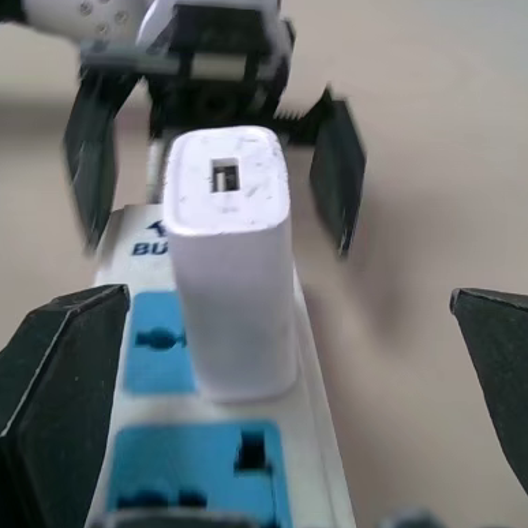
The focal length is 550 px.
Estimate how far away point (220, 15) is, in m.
0.190
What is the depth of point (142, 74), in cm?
19.2
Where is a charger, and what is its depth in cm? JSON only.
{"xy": [227, 250], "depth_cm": 10.0}
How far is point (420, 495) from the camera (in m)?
0.131
